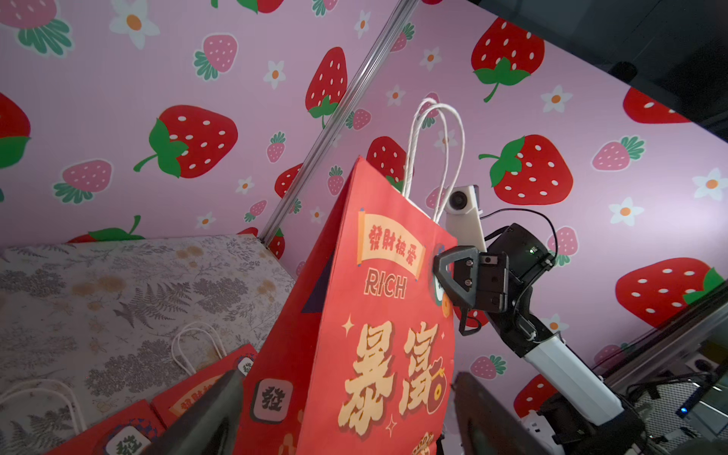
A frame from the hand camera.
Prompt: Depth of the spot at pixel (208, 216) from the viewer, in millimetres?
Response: It's roughly 713 millimetres from the lens.

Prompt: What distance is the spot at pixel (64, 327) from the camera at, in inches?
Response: It's about 15.5 inches away.

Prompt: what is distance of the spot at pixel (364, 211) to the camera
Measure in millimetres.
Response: 160 millimetres, roughly.

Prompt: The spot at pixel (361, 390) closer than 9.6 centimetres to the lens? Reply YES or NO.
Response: NO

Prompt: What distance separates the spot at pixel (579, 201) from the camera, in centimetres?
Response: It's 59.3 centimetres away.

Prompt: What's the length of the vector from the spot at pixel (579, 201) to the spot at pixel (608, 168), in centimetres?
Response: roughly 8.3 centimetres

